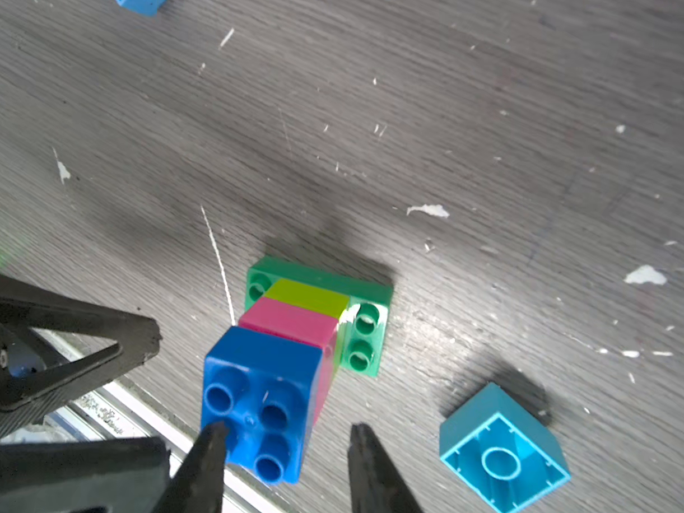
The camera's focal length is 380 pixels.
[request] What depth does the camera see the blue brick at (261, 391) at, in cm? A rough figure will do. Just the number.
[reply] 11
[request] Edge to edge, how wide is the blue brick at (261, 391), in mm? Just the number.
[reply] 34
